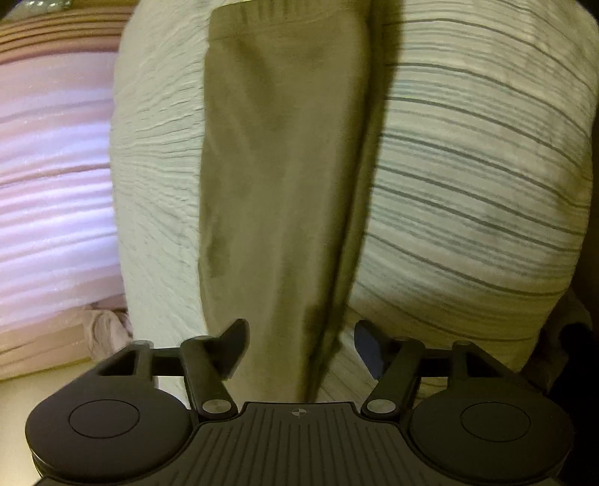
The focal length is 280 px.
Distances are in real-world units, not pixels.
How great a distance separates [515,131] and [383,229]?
7.4 cm

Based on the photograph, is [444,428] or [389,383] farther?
[389,383]

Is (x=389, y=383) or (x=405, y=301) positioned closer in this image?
(x=389, y=383)

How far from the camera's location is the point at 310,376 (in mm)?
171

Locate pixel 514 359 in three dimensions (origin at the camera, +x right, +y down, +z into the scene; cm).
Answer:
(10.0, 5.2, 9.3)

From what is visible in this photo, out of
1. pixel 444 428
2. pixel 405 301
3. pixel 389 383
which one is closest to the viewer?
pixel 444 428

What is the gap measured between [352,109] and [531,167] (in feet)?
0.26

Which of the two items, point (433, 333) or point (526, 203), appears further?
point (433, 333)

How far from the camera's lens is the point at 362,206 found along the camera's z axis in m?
0.13

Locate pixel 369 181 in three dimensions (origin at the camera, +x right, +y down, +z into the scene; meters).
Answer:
(0.032, -0.028, 0.124)

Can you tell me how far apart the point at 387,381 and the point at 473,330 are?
2.55 inches

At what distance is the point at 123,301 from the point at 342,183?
2.12 m

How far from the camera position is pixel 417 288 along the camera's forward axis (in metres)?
0.12

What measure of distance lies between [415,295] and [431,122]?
3.01 inches

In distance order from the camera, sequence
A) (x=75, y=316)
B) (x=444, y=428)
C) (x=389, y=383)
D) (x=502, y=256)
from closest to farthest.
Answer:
(x=444, y=428) < (x=389, y=383) < (x=502, y=256) < (x=75, y=316)

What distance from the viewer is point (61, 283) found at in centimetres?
140.0

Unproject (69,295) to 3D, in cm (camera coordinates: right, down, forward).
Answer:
(-160.5, 34.1, 145.2)

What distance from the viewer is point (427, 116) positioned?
9.8 centimetres

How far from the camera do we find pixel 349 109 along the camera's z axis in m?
0.12

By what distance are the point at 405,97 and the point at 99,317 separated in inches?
83.37

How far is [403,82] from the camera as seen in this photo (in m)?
0.10

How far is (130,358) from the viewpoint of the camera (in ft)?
0.24

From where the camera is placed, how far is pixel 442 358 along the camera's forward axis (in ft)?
0.25
